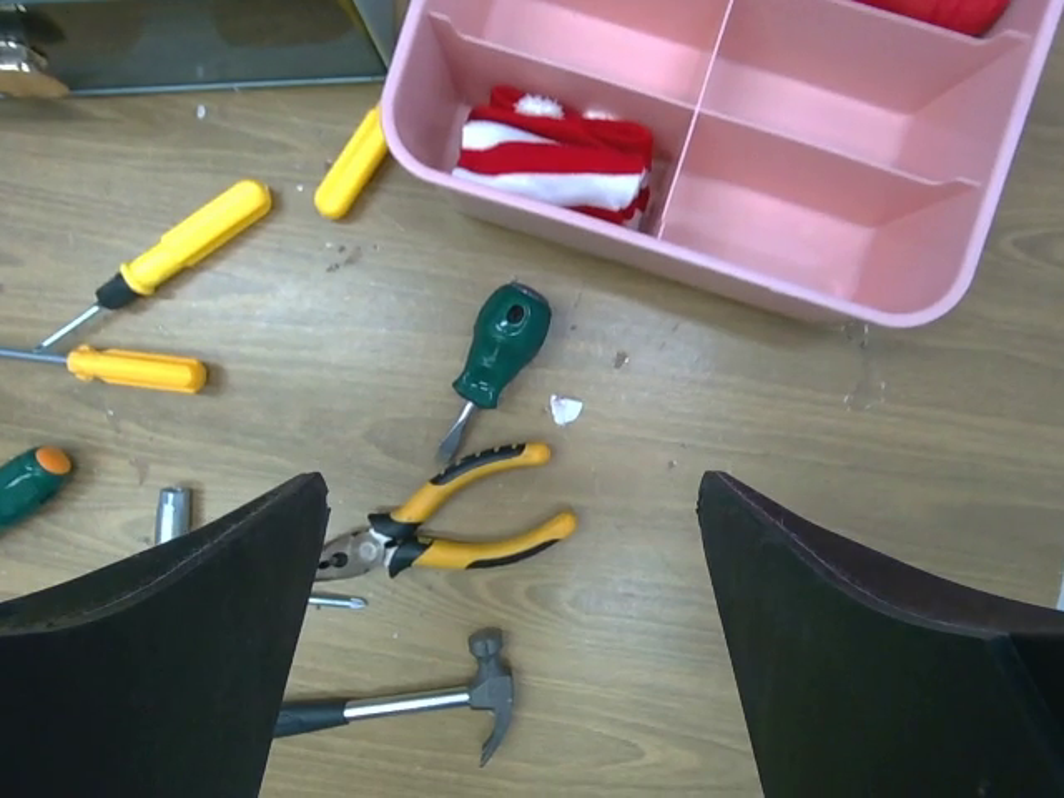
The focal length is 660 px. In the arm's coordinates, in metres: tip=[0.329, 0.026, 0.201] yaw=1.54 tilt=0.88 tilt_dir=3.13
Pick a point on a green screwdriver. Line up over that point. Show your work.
Green screwdriver: pixel (496, 333)
Spot straight below the gripper: (532, 446)
Offset right in the image: about -0.016 m
Offset up in the image: about 0.054 m
Image right, in the arm's axes = (cos(yaw), sin(yaw)) = (cos(1.54), sin(1.54)) = (0.031, 1.000)
Image up, in the arm's axes = (-sin(yaw), cos(yaw)) = (-1.000, 0.031)
Move = offset right * image right + offset up * image up = -0.016 * (0.031, 1.000) + 0.054 * (-1.000, 0.031) = (-0.054, -0.014) m
Target = tip + move = (0.329, 0.026) + (-0.054, -0.014) = (0.275, 0.012) m
Distance to move = sqrt((-0.054)^2 + (-0.014)^2) = 0.056 m
Lined up already (within 0.02 m)? 0.056 >= 0.02, so no
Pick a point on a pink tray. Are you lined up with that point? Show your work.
Pink tray: pixel (832, 185)
Spot straight below the gripper: (532, 446)
Offset right in the image: about 0.137 m
Offset up in the image: about 0.118 m
Image right, in the arm's axes = (cos(yaw), sin(yaw)) = (cos(1.54), sin(1.54)) = (0.031, 1.000)
Image up, in the arm's axes = (-sin(yaw), cos(yaw)) = (-1.000, 0.031)
Move = offset right * image right + offset up * image up = 0.137 * (0.031, 1.000) + 0.118 * (-1.000, 0.031) = (-0.114, 0.141) m
Target = tip + move = (0.329, 0.026) + (-0.114, 0.141) = (0.215, 0.167) m
Distance to move = sqrt((-0.114)^2 + 0.141^2) = 0.181 m
Lined up (within 0.02 m)? 0.181 >= 0.02, so no
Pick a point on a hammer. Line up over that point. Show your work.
Hammer: pixel (434, 695)
Spot straight below the gripper: (532, 446)
Offset right in the image: about -0.052 m
Offset up in the image: about -0.128 m
Image right, in the arm's axes = (cos(yaw), sin(yaw)) = (cos(1.54), sin(1.54)) = (0.031, 1.000)
Image up, in the arm's axes = (-sin(yaw), cos(yaw)) = (-1.000, 0.031)
Move = offset right * image right + offset up * image up = -0.052 * (0.031, 1.000) + (-0.128) * (-1.000, 0.031) = (0.126, -0.056) m
Target = tip + move = (0.329, 0.026) + (0.126, -0.056) = (0.455, -0.030) m
Distance to move = sqrt(0.126^2 + (-0.056)^2) = 0.138 m
Lined up already (within 0.02 m)? 0.138 >= 0.02, so no
